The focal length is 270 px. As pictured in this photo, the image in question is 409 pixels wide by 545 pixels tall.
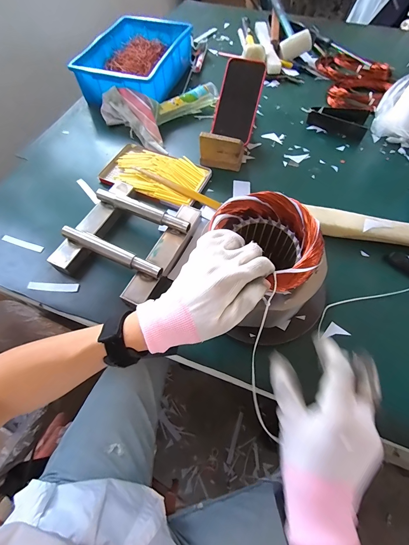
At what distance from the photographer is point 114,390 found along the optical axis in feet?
1.744

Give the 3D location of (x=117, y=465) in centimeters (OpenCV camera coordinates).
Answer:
(-14.8, 33.1, 46.8)

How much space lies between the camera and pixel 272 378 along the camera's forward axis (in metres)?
0.265

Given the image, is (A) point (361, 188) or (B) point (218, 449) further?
(B) point (218, 449)

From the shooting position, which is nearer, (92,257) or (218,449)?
(92,257)

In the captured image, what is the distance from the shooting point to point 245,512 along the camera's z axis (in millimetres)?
450

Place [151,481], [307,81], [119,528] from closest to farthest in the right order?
[119,528], [151,481], [307,81]

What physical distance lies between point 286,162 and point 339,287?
0.291 meters

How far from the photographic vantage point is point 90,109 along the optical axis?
653 millimetres

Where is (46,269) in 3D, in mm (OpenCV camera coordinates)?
(-258, -5, 447)

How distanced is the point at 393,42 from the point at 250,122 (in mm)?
893

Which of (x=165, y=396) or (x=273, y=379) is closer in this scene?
(x=273, y=379)

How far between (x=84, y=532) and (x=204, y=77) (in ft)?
3.109

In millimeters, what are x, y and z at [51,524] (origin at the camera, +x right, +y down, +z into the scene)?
(-197, 326, 353)

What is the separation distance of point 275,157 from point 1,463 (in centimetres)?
85.3

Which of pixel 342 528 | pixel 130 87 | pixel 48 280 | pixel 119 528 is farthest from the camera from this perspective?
pixel 130 87

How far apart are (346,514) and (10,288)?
49.7 cm

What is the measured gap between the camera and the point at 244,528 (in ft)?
1.426

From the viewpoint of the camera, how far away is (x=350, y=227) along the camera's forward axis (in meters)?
0.446

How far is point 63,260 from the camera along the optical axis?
425 millimetres

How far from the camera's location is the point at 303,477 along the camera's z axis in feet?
0.743

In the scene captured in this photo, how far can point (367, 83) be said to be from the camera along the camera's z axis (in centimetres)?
67.5

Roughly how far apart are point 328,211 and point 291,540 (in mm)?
423
